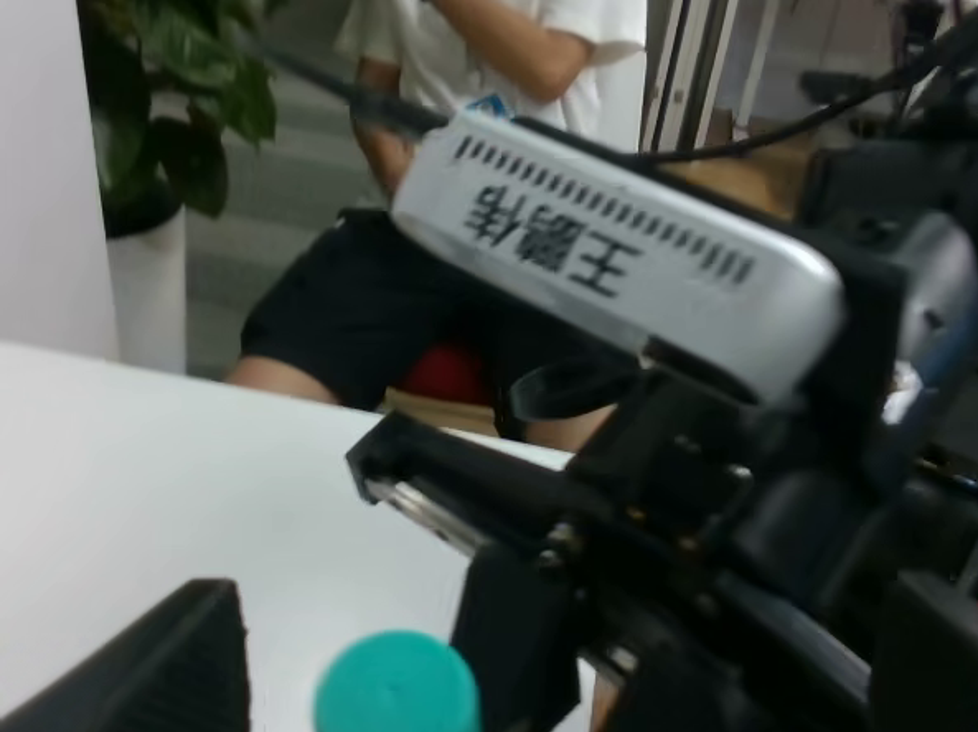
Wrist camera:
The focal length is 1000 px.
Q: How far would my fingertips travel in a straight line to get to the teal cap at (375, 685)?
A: 2.4 cm from the fingertips.
